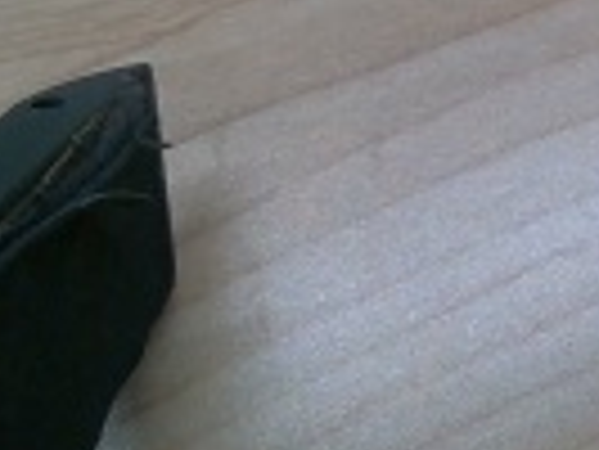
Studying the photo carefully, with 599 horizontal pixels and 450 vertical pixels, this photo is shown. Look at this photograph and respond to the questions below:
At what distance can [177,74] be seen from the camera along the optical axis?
0.373 feet

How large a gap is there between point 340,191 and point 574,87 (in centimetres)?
2.8

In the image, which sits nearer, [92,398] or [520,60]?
[92,398]

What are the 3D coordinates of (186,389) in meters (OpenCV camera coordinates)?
(-0.010, 0.016, 0.102)

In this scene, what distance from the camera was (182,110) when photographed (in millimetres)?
112

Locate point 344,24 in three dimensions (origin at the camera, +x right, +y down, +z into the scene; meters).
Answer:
(0.005, -0.023, 0.112)

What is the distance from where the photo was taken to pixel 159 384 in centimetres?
10.2

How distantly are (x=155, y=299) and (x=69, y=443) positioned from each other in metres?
0.030

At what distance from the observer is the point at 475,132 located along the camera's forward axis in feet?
0.344

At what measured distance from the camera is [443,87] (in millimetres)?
107

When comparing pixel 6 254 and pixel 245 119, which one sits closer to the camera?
pixel 6 254

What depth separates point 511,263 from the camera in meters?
0.099

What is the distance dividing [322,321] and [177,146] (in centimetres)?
2.6

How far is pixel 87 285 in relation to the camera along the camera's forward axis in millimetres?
73

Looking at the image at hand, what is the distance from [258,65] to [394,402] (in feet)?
0.134

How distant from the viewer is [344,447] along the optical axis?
0.318 ft

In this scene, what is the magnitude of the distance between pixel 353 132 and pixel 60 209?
45 mm

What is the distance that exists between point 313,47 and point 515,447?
0.049 meters

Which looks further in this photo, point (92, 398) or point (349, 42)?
point (349, 42)

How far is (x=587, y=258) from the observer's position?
0.098 meters

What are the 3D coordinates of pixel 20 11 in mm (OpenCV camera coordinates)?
(-32, -25, 120)
